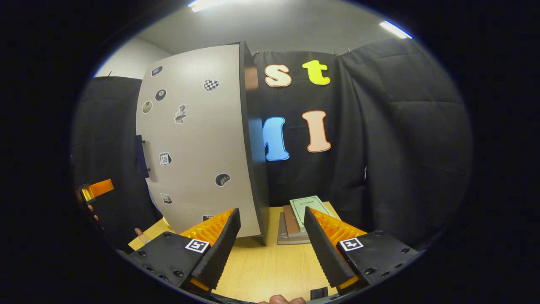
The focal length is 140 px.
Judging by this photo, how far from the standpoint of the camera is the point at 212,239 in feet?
0.263

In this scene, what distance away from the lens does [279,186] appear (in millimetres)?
851

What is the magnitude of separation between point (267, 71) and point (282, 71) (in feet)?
0.363

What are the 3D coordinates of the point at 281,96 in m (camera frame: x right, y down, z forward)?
(0.066, -0.437, 0.812)

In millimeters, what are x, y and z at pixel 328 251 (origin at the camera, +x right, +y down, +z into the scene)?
(40, 77, 65)

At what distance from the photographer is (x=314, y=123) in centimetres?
82.3

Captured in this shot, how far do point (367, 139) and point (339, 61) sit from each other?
786 millimetres

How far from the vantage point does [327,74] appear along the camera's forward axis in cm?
80.3

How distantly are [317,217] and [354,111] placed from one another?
2.923 ft

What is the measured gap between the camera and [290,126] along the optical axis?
0.825 metres

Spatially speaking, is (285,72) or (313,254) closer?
(313,254)

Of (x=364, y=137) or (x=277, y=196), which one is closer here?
(x=364, y=137)

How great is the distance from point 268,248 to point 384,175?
28.42 inches

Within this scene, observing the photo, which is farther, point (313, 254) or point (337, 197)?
point (337, 197)

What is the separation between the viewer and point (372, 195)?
1.960 feet

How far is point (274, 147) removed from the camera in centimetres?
81.7

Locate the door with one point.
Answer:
[198,139]

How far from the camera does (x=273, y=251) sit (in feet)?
1.438
